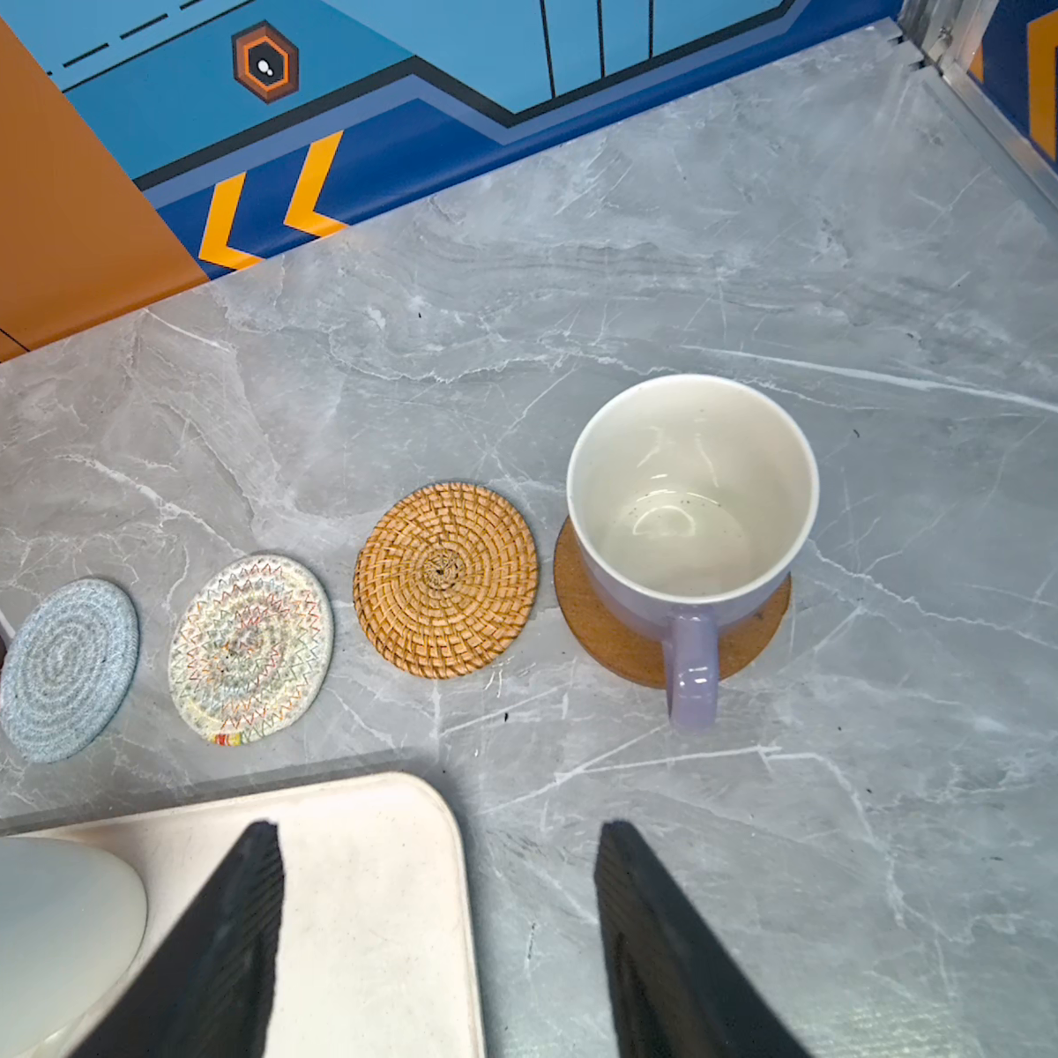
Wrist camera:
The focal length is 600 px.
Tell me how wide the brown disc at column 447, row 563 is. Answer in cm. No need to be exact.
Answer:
About 11 cm.
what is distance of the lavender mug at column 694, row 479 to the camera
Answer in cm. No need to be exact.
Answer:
About 28 cm.
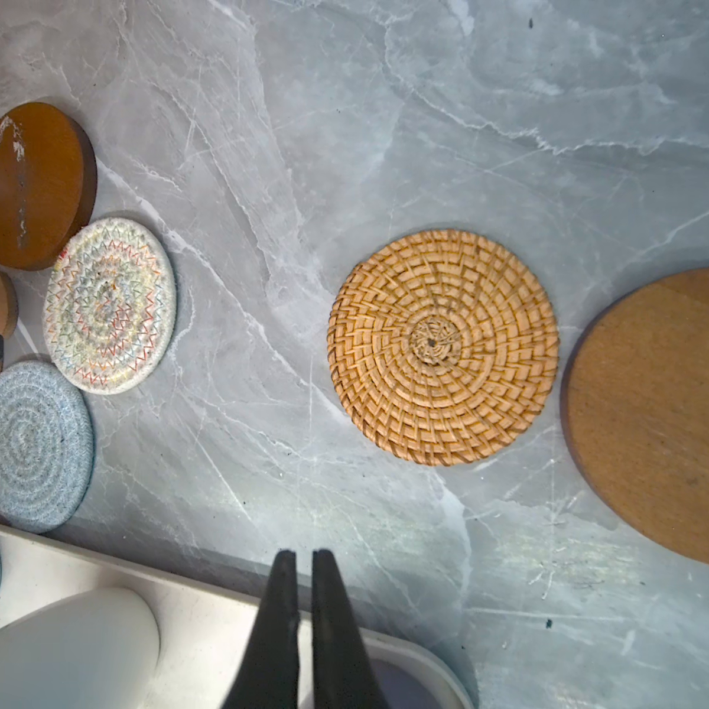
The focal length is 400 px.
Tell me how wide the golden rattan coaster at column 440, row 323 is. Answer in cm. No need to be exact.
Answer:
About 11 cm.
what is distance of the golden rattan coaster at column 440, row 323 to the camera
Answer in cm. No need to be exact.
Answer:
About 19 cm.
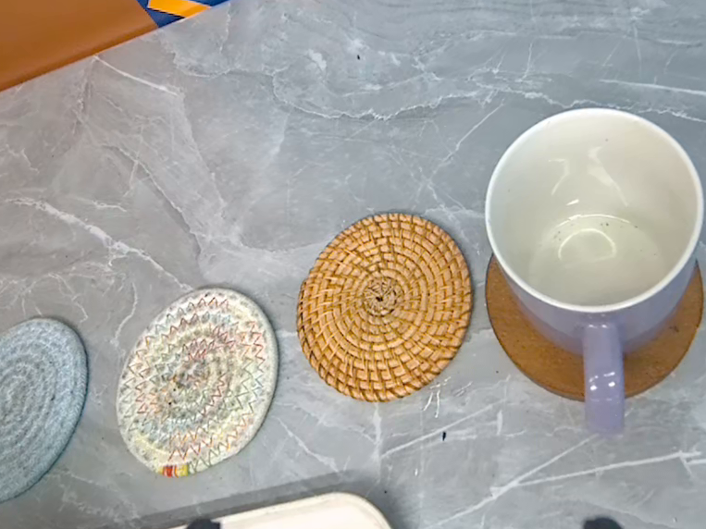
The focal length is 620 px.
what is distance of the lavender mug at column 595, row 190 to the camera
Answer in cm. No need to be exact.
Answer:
About 31 cm.
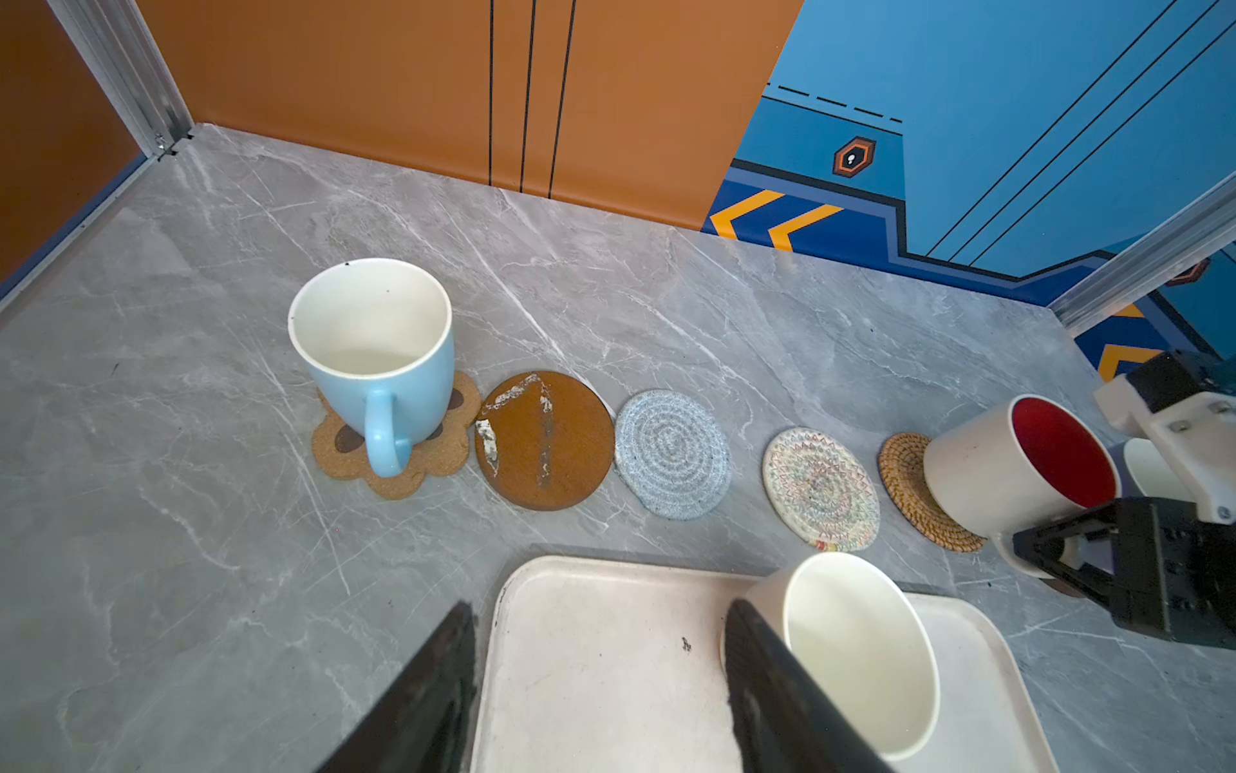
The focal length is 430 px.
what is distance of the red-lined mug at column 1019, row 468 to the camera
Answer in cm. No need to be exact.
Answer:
About 31 cm.
